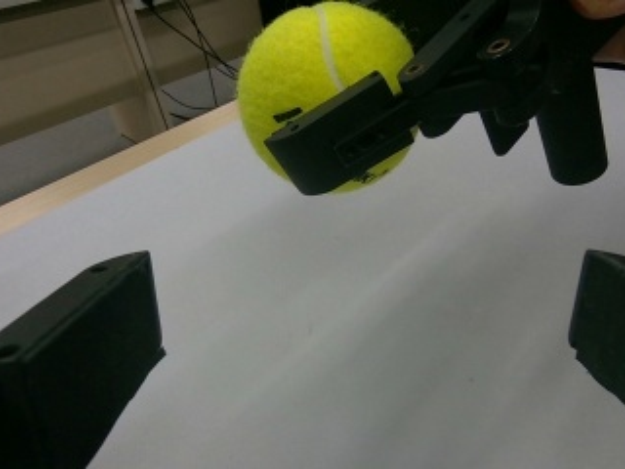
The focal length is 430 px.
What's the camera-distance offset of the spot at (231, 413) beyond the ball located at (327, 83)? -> Roughly 0.082 meters.
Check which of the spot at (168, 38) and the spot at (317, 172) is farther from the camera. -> The spot at (168, 38).
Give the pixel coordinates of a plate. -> I can't tell, because I don't see any plate.
